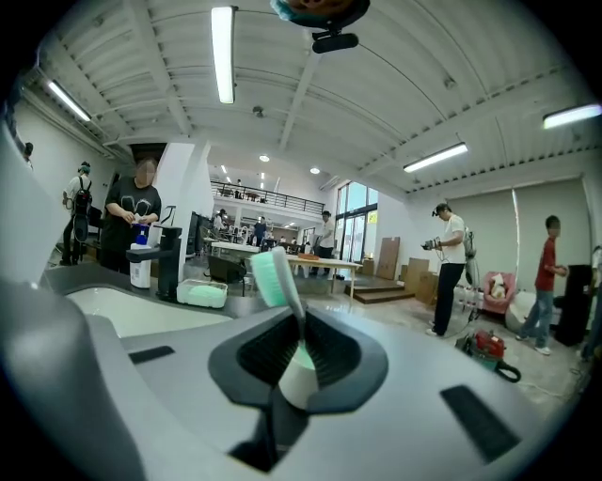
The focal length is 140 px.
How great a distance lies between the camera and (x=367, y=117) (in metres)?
1.406

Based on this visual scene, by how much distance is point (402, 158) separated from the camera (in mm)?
1782

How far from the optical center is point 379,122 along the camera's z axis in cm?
142.2

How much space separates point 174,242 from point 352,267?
1.976m

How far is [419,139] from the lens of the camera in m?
1.415

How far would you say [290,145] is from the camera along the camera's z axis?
7.221 feet

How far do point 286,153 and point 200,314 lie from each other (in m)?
2.534

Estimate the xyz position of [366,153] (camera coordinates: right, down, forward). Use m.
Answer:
(1.120, -1.448, 2.119)

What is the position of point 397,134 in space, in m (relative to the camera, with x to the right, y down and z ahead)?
(1.363, -1.458, 1.522)

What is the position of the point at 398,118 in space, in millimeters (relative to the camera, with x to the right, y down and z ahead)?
(1226, -1503, 1265)

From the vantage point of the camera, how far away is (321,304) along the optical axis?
1.952m

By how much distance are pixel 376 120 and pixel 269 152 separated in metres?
1.693

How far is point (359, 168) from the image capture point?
2.602 m

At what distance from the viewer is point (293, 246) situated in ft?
10.633

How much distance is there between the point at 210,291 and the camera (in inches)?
12.06
